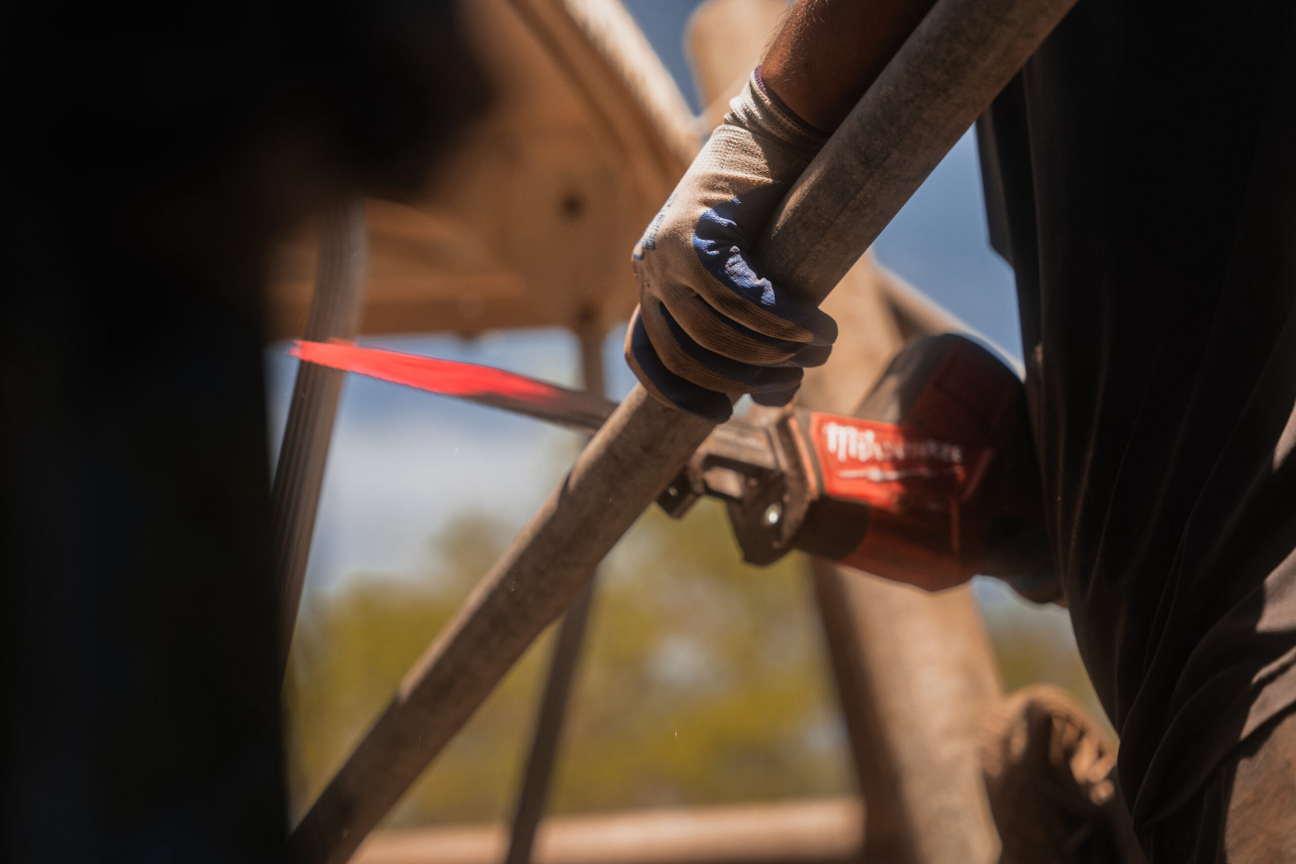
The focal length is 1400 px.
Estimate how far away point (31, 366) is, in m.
1.000
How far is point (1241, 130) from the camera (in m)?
0.766
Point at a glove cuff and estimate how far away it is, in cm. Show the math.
Location: (773, 119)
Opposite edges: (737, 95), (819, 149)
Span in pixels = sqrt((819 - 737)**2 + (149 - 95)**2) = 98 px
Physical span ~ 5.4 cm
Depth = focal length * physical span / span in pixels = 1400 * 5.4 / 98 = 77.1 cm
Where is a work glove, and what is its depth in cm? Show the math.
Location: (720, 272)
Opposite edges: (704, 415), (758, 68)
Span in pixels = sqrt((758 - 704)**2 + (415 - 68)**2) = 351 px
Physical span ~ 19.2 cm
Depth = focal length * physical span / span in pixels = 1400 * 19.2 / 351 = 76.6 cm
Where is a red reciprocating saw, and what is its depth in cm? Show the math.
Location: (831, 469)
Opposite edges: (297, 355), (1038, 500)
Span in pixels = sqrt((1038 - 297)**2 + (500 - 355)**2) = 755 px
Physical span ~ 50.6 cm
Depth = focal length * physical span / span in pixels = 1400 * 50.6 / 755 = 93.8 cm
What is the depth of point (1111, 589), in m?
0.802
